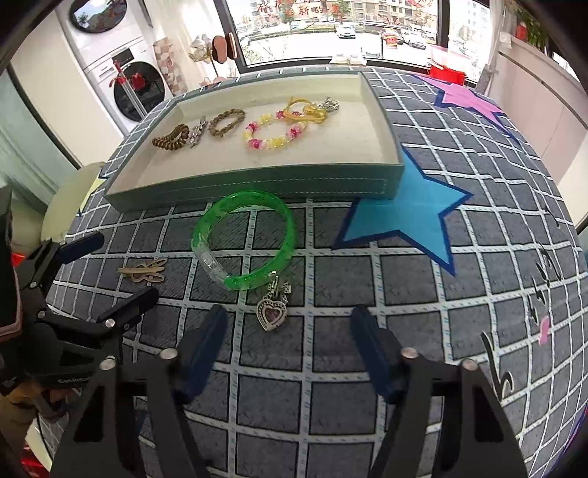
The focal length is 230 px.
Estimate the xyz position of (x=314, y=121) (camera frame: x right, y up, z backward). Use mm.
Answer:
(28, 139, -212)

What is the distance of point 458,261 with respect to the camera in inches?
4.95

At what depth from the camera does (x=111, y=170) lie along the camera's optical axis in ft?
0.93

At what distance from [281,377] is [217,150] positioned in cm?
22.3

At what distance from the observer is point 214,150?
0.724 ft

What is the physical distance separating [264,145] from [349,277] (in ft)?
0.48

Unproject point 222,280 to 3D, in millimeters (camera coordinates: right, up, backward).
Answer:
(-40, -18, -136)

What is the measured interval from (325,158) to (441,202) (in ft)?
0.35

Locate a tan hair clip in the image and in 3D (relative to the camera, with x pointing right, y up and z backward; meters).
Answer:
[143,273], at (-0.123, -0.019, -0.165)

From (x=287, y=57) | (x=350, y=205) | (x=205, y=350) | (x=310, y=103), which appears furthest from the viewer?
(x=287, y=57)

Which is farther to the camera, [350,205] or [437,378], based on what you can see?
[350,205]

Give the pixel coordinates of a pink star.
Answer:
(466,99)

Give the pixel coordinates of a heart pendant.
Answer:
(271, 311)

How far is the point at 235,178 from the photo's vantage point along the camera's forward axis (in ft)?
0.51

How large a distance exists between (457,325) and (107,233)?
340 mm

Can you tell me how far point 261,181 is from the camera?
15.6 cm

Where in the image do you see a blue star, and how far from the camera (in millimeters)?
(404, 217), 149 millimeters

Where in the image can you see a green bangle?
(245, 241)

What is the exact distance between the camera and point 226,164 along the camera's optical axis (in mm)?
204

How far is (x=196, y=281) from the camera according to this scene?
0.503 ft

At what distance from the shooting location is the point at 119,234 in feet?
0.65

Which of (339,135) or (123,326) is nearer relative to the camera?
(123,326)

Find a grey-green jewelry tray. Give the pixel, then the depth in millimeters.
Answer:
(257, 184), 160 millimeters
